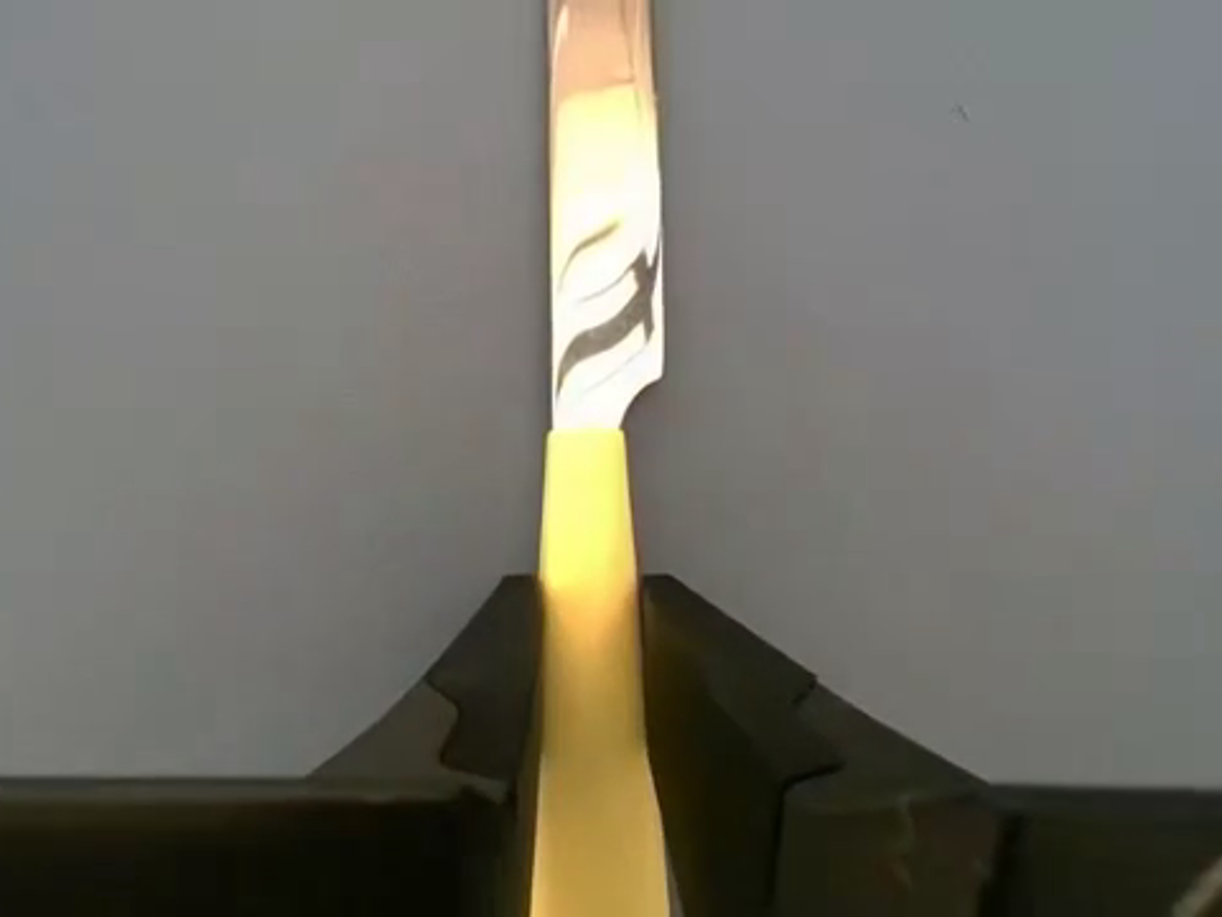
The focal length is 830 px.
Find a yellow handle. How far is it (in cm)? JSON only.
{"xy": [599, 852], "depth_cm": 9.2}
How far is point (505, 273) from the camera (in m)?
0.097
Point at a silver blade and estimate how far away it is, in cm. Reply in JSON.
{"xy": [607, 123], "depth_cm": 10.0}
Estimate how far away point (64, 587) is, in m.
0.090
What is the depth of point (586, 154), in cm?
9.9
